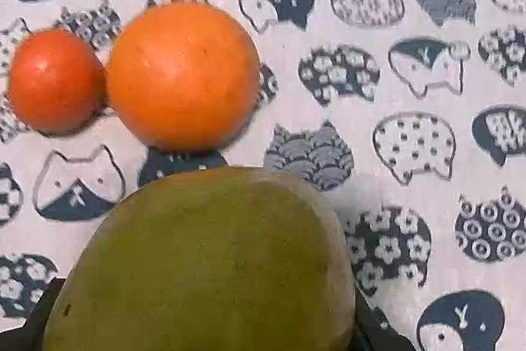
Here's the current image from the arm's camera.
[request] Suppose a robot must pull the tangerine at (182, 76), not push it, so it lines up with the image centre. Which side of the tangerine at (182, 76) should the gripper hold, left or right?
[a] right
[b] left
[reply] [a] right
[request] Suppose the image is cut in two down the middle and only the left piece is saved. Is the tangerine at (182, 76) in the saved piece?
[a] no
[b] yes
[reply] [b] yes
[request] If you pan a magnifier downward starting at the photo's top edge, which of the tangerine at (182, 76) or the large yellow-green round fruit at (203, 319) does it pass over first?
[a] the tangerine
[b] the large yellow-green round fruit
[reply] [a] the tangerine
